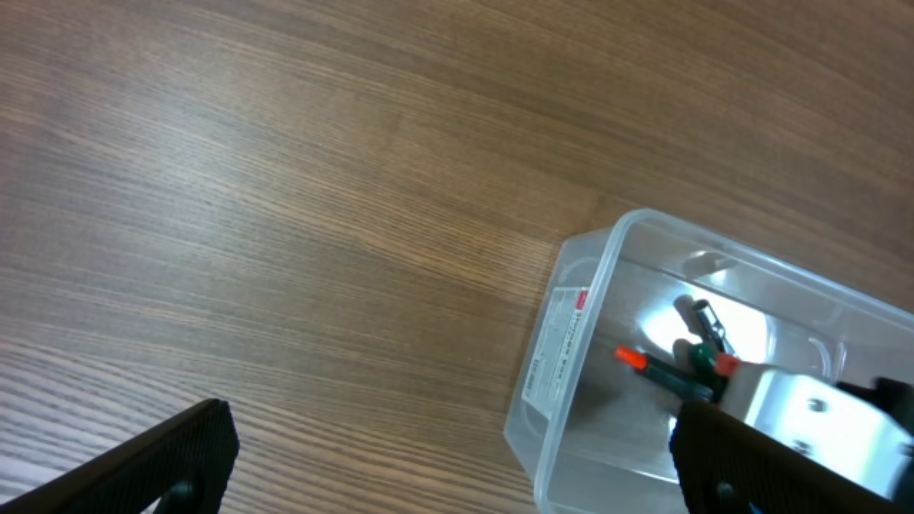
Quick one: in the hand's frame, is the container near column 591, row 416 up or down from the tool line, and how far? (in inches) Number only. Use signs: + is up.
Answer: -7.8
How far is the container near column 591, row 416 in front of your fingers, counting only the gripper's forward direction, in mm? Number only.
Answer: 201
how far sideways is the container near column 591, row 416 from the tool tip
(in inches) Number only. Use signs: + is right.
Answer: +4.1
